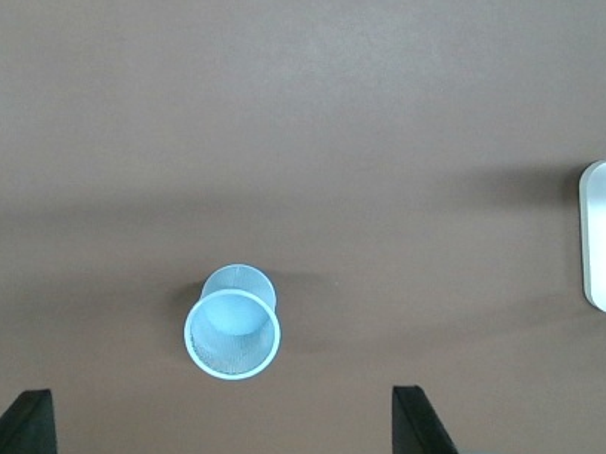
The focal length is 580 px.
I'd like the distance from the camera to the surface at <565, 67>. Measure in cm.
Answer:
That's 60.9 centimetres.
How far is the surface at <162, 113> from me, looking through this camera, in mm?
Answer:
Estimated at 590 millimetres.
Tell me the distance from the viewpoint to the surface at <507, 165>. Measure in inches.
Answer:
I'd estimate 24.6 inches.
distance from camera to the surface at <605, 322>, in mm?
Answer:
Looks like 669 millimetres.
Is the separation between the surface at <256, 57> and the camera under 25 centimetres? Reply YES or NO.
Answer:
NO.
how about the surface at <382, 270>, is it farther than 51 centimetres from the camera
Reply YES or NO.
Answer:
YES.
